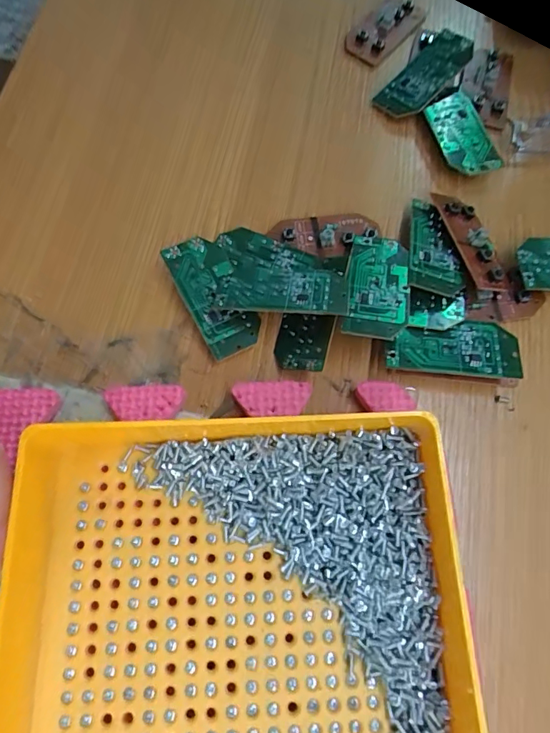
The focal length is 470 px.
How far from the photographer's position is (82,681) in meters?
0.163

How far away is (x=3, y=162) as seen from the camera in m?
0.261

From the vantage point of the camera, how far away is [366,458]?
18.0 centimetres

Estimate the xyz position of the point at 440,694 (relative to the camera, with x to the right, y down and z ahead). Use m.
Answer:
(0.056, 0.112, 0.159)

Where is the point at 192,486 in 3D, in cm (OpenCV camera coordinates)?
(-3.2, 4.7, 18.3)

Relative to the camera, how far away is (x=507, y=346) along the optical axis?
0.706 feet

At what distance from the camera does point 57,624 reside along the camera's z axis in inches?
6.59

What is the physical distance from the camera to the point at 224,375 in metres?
0.219

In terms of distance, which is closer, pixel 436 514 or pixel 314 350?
pixel 436 514

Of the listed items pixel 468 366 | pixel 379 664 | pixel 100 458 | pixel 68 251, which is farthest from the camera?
pixel 68 251

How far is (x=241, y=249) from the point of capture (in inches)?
9.21

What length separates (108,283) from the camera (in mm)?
235

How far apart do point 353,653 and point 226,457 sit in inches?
3.27

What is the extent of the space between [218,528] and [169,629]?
0.038 m

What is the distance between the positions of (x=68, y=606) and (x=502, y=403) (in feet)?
0.658

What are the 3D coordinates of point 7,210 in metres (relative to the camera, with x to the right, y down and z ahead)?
(-0.142, -0.083, 0.249)

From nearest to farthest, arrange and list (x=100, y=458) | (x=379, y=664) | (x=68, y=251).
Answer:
(x=379, y=664) < (x=100, y=458) < (x=68, y=251)

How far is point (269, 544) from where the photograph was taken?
17.7 cm

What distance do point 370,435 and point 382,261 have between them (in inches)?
3.61

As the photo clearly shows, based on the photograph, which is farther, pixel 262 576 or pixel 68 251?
pixel 68 251

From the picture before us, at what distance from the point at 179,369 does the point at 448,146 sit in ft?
0.624

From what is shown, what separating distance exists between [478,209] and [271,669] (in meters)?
0.237

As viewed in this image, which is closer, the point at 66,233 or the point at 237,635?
the point at 237,635
